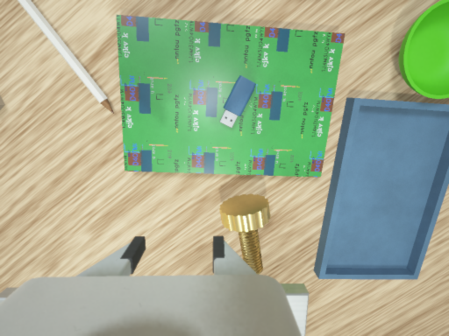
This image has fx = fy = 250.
distance from the book at (198, 84) to the pencil at (64, 53):
4.5 inches
lens-to-bolt at (246, 219) distance:
8.7 inches
camera-to-pencil at (64, 53) distance:
8.3 inches
the spot at (291, 217) distance from viewpoint:
11.0 inches
depth order the tray at (384, 190) vs the bowl at (427, 53) - farther:
The tray
straight-line distance the bolt at (246, 219) to the bowl at (427, 53):
9.1 inches
